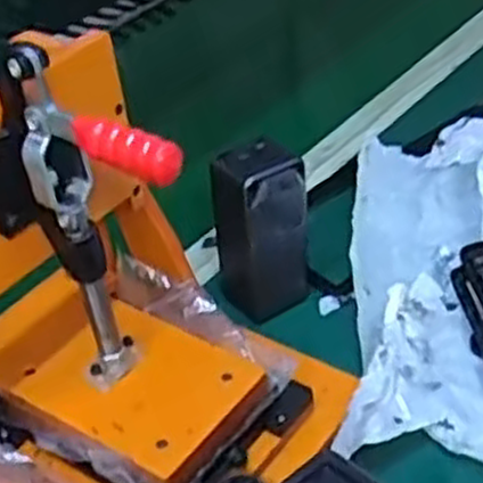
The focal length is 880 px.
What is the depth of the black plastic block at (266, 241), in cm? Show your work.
Edge pixels: (254, 140), (269, 320)
Real size ~ 13.6 cm
Size in pixels = sqrt((269 - 254)**2 + (320 - 140)**2) = 181 px
Distance from the camera = focal length * real size / size in pixels = 880 * 13.6 / 181 = 66.1 cm
